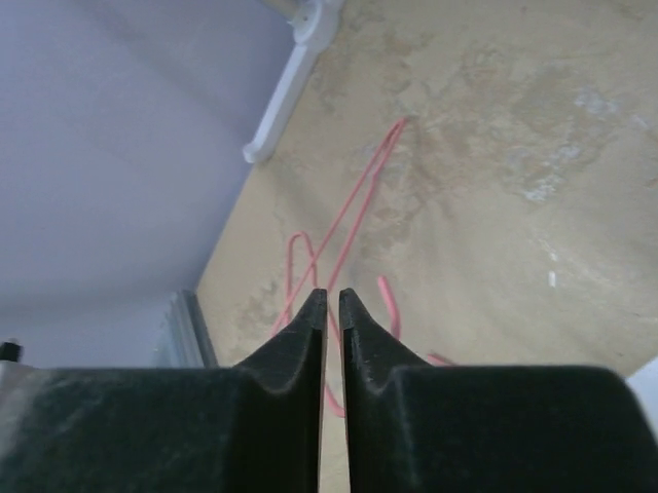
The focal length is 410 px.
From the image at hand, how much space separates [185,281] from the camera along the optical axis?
0.706 metres

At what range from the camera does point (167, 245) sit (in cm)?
64.9

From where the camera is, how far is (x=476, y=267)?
0.286 m

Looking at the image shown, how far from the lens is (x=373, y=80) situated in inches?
16.01

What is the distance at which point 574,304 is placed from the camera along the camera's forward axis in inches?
9.21

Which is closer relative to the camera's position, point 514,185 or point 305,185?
point 514,185

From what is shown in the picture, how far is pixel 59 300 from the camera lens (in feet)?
2.045

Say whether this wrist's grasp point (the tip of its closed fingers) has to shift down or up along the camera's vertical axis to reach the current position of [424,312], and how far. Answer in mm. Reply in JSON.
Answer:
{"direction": "down", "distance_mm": 32}

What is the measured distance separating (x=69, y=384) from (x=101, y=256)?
0.666m

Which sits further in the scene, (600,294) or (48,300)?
(48,300)

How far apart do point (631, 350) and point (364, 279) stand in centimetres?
20.9

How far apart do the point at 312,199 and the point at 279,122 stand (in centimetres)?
13.6

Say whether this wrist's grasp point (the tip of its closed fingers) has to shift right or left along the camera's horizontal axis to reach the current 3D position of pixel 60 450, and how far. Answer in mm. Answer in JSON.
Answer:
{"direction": "left", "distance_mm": 20}

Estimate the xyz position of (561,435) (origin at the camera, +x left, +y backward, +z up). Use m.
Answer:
(-0.018, -0.031, -0.014)

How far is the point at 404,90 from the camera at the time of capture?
37.1cm

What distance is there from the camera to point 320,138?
463 millimetres

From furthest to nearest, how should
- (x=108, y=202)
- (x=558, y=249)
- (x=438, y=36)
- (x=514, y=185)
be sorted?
(x=108, y=202)
(x=438, y=36)
(x=514, y=185)
(x=558, y=249)

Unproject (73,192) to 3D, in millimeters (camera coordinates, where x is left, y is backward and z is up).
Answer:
(354, -538, 80)

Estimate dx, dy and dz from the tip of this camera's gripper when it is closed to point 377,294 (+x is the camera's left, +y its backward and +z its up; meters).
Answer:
(-0.038, -0.207, -0.022)

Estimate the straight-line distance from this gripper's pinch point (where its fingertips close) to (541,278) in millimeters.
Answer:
164

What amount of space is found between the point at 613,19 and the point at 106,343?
0.807m

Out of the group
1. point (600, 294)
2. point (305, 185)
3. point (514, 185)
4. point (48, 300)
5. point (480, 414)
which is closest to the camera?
point (480, 414)

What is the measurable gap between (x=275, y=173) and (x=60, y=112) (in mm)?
265

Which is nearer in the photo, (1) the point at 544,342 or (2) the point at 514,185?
(1) the point at 544,342

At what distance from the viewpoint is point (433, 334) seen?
1.000 ft

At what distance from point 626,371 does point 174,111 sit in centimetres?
55.1

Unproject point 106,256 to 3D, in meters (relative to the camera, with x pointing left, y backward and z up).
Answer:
(0.351, -0.614, -0.007)
